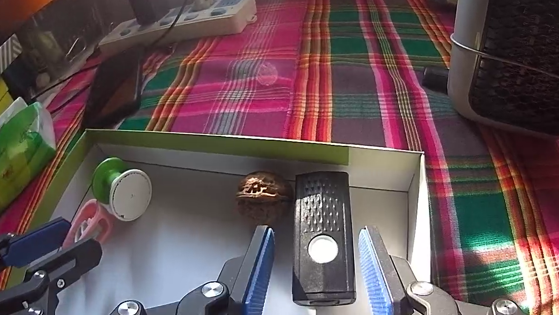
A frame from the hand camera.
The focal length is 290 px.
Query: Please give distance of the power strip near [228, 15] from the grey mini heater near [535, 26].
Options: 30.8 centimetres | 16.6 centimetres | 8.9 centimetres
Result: 30.8 centimetres
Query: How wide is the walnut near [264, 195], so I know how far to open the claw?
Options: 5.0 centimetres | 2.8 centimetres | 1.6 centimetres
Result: 2.8 centimetres
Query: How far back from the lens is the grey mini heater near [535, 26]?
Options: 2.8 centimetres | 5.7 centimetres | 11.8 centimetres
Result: 11.8 centimetres
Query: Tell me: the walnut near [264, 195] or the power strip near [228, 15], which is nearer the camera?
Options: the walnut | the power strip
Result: the walnut
